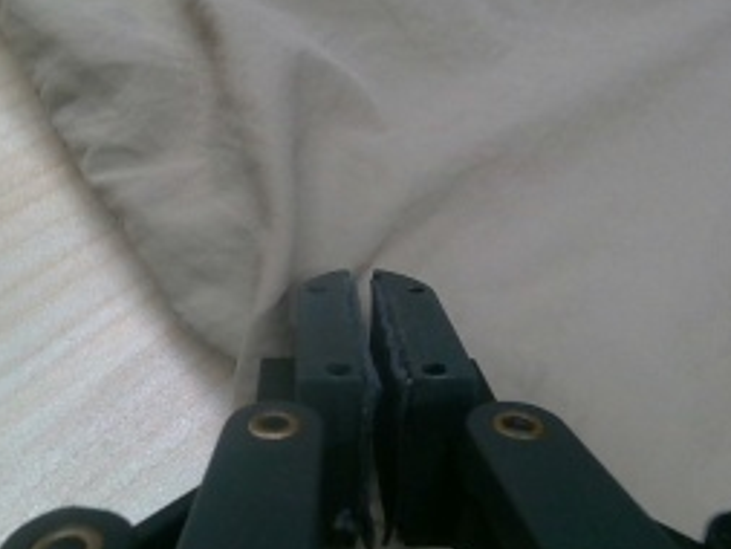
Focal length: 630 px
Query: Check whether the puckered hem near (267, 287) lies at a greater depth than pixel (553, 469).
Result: yes
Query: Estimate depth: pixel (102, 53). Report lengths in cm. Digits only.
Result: 11.2
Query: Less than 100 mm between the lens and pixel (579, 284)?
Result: no
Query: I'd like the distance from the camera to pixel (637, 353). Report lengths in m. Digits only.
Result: 0.126
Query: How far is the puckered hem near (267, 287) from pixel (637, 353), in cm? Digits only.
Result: 7.4
